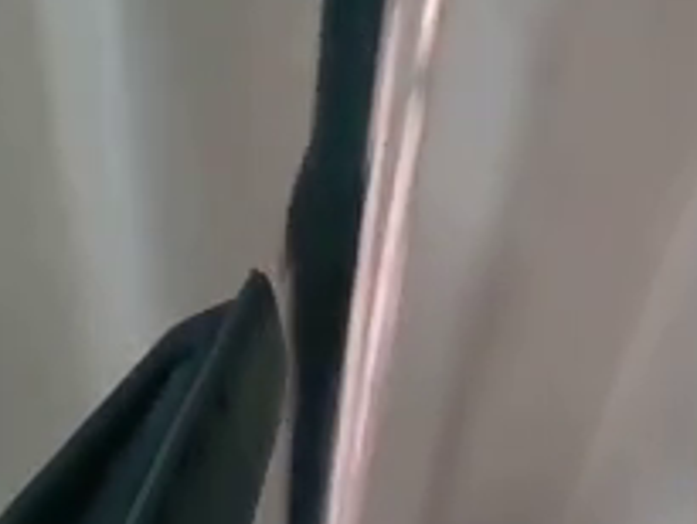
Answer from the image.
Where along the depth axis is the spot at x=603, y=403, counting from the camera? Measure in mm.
Roughly 674 mm.

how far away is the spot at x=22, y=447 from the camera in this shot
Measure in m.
Approximately 0.926 m.

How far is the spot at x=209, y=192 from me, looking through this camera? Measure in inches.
Roughly 26.5 in.

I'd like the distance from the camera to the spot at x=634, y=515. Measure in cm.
The depth is 74.3 cm.

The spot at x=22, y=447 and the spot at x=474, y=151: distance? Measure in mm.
About 510 mm apart.

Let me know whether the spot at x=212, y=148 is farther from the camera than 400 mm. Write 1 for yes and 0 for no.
1

